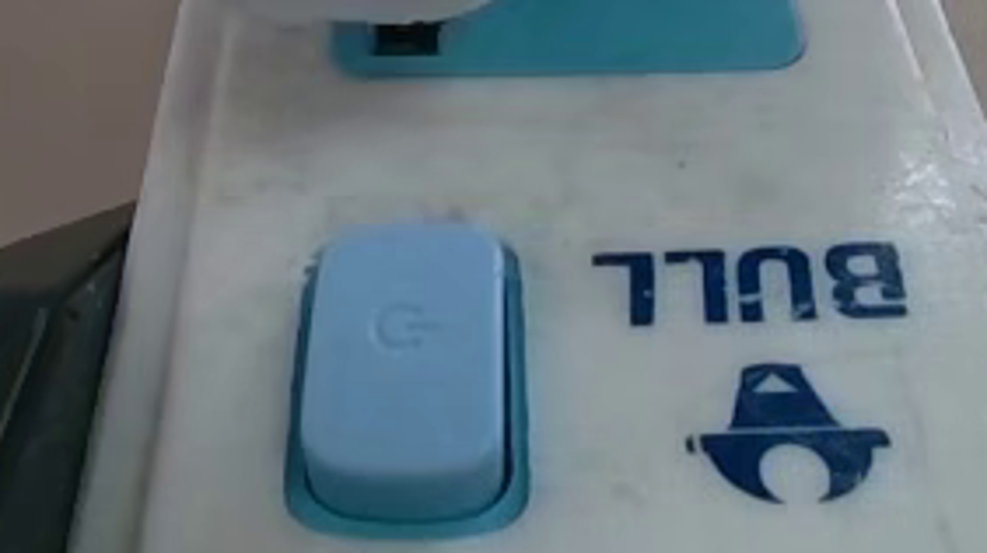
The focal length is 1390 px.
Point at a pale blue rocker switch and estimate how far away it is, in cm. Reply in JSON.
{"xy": [407, 365], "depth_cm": 7.4}
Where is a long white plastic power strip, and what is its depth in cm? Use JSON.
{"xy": [701, 351], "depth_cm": 7.7}
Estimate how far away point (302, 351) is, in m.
0.077
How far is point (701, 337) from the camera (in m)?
0.077
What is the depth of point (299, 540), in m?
0.070
